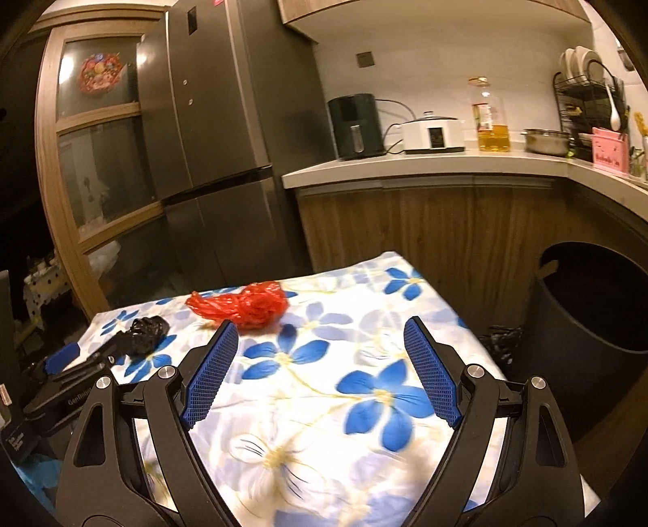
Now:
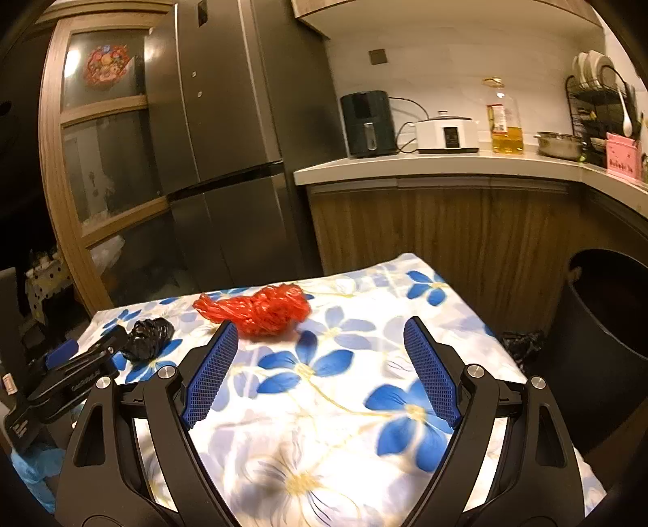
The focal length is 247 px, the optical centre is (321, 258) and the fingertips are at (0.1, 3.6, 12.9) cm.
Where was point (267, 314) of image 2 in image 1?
[251, 309]
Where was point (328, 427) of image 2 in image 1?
[302, 407]
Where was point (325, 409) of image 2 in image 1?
[300, 392]
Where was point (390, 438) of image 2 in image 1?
[358, 418]
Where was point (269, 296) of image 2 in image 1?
[252, 292]
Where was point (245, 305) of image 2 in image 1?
[232, 301]
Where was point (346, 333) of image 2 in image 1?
[324, 326]
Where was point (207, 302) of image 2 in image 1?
[198, 299]
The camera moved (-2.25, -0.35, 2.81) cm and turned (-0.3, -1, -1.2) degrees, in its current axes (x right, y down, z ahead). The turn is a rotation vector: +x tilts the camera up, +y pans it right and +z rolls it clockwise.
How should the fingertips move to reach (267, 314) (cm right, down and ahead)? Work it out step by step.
Match in image 1: (251, 309)
Lens distortion: too large to triangulate
Estimated depth ~ 26.2 cm
Right of the camera ~ -5.9 cm
Down from the camera ~ 6.3 cm
From the fingertips = (right, down, depth) - fingertips = (-5.9, 6.3, 26.2) - (0.1, 3.6, 12.9) = (-6.0, 2.7, 13.3) cm
Between the fingers? no
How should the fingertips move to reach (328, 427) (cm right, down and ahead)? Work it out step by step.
Match in image 1: (302, 407)
Lens distortion: too large to triangulate
Estimated depth ~ 16.8 cm
Right of the camera ~ 0.6 cm
Down from the camera ~ 13.9 cm
From the fingertips = (right, down, depth) - fingertips = (0.6, 13.9, 16.8) - (0.1, 3.6, 12.9) = (0.5, 10.3, 3.9) cm
Between the fingers? no
